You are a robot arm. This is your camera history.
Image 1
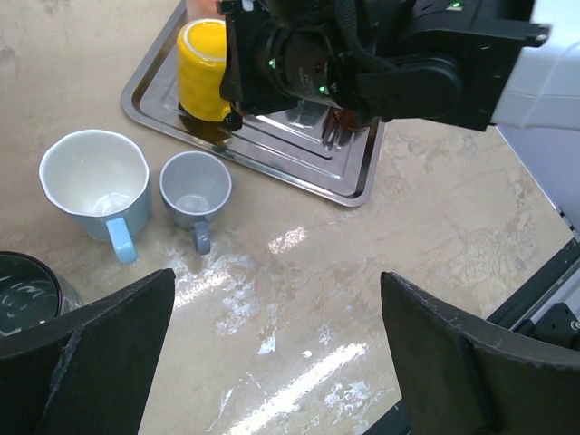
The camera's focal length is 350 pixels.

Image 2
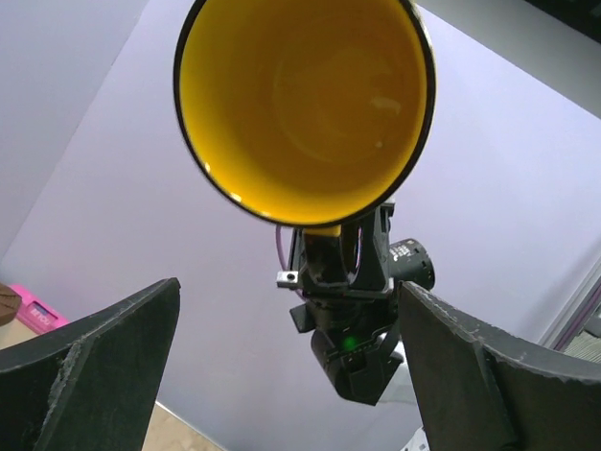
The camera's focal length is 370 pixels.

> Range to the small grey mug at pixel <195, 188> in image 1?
41.2 centimetres, roughly.
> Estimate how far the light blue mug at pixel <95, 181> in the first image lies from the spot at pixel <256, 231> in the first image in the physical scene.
Roughly 18.3 centimetres.
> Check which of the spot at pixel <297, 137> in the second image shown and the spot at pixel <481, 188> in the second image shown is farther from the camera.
The more distant is the spot at pixel <481, 188> in the second image shown.
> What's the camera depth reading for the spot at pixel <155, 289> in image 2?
Approximately 13.2 centimetres.
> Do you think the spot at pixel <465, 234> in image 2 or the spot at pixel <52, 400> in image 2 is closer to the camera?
the spot at pixel <52, 400> in image 2
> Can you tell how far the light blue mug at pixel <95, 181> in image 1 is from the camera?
Roughly 34.7 centimetres.
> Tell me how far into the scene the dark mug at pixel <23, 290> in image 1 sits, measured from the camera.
The camera is 33.4 centimetres from the dark mug at pixel <23, 290> in image 1.
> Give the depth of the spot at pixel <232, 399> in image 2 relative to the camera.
About 77.2 centimetres.
